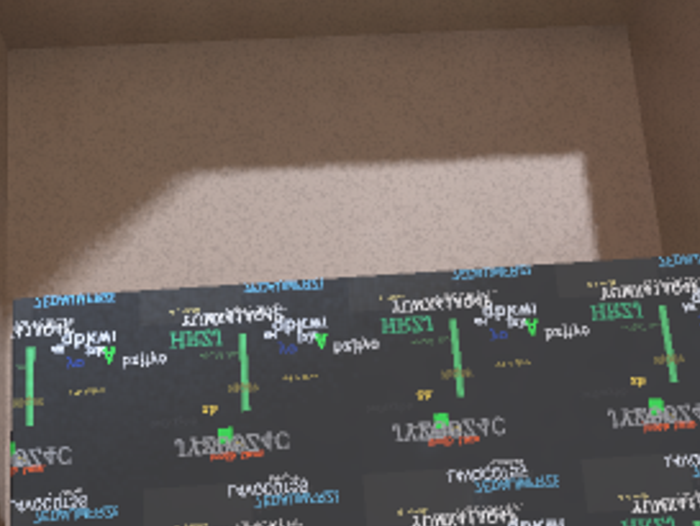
Report the depth value at the surface at (619, 175). Give it in cm. Digits only. Answer: 54.7
Report the depth value at the surface at (555, 398). Give it in cm. Digits only. Answer: 34.8
Report the depth value at the surface at (450, 221). Give it in cm. Digits only. Answer: 53.5
Report the depth value at the surface at (575, 198). Give it in cm. Digits only. Answer: 54.2
Report the depth value at the surface at (357, 57). Give it in cm. Digits only. Answer: 55.2
Report the depth value at the surface at (334, 119). Give it in cm. Digits only. Answer: 54.3
